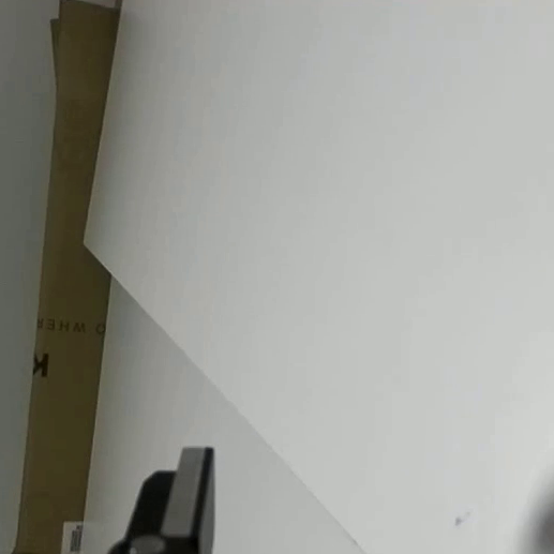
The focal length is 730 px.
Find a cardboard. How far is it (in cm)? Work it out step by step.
Location: (71, 319)
Edges: (41, 284), (109, 288)
Span in the image = √((109 - 41)² + (288 - 284)²) = 68 px
Physical span ≈ 8.0 cm
Depth = focal length · physical span / span in the image = 730 · 8.0 / 68 = 85.9 cm
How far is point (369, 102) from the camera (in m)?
0.26
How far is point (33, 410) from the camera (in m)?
0.92
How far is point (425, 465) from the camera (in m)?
0.21
